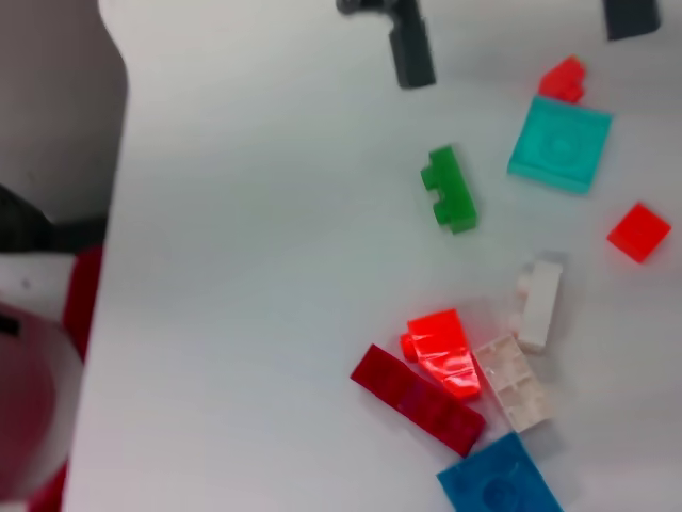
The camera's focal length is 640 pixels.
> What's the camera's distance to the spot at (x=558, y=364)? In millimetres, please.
About 238 millimetres.
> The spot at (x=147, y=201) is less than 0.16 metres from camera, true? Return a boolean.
False
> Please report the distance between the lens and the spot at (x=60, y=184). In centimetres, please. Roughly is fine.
About 88 centimetres.
